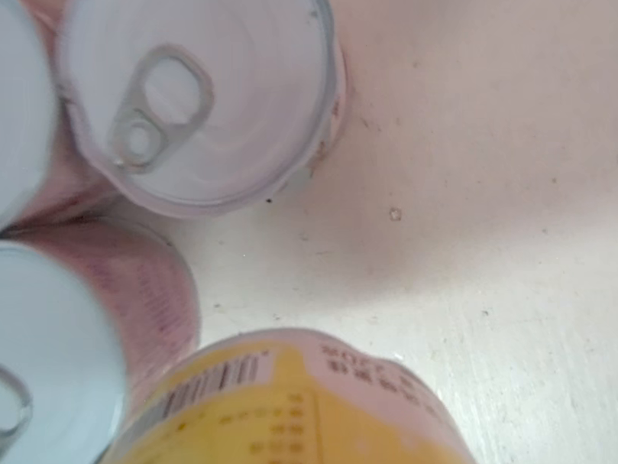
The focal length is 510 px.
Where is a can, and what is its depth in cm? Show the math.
Pixel: (201, 64)
Endpoints: (64, 94), (333, 18)
Apparent size = sqrt((333 - 64)^2 + (94 - 18)^2) = 280 px
Real size ≈ 7.4 cm
Depth = focal length * real size / apparent size = 510 * 7.4 / 280 = 13.5 cm
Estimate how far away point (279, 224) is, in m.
0.194
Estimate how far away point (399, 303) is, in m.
0.189
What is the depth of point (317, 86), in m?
0.129
